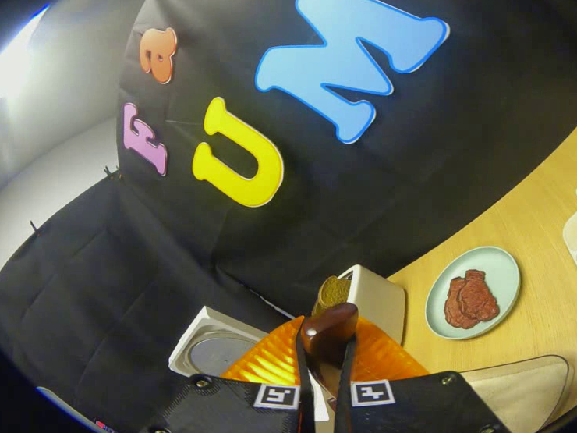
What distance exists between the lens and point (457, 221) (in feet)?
1.570

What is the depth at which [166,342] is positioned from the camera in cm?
81.7

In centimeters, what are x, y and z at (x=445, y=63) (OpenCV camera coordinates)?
(25.3, -29.3, 28.1)

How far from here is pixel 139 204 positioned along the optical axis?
1149mm

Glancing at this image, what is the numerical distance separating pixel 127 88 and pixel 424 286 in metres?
1.267

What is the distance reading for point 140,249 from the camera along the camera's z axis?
3.363 feet

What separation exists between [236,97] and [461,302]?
0.703 m

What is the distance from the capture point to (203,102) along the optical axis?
1.970ft

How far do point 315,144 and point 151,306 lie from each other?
965mm

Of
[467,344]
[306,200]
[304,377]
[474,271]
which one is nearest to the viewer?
[304,377]

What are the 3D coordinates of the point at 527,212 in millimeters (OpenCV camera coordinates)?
(461, -4, 321)

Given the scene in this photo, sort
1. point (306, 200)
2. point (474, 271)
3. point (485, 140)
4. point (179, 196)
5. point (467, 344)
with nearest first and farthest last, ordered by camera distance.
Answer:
point (467, 344), point (485, 140), point (474, 271), point (306, 200), point (179, 196)

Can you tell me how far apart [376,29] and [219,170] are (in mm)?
604

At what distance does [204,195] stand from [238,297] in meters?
0.524

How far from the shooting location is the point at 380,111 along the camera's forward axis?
1.337 feet

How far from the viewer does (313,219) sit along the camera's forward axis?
67.6 cm

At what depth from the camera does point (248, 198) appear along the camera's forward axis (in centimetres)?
75.2

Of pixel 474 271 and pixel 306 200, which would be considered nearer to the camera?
pixel 474 271

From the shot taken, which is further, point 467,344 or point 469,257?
point 469,257

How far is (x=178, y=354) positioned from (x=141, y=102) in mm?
912

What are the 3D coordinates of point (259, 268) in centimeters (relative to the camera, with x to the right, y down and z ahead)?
(-11.9, 23.5, 97.1)

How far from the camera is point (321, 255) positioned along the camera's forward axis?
75.3 centimetres

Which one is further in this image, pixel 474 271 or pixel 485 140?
pixel 474 271
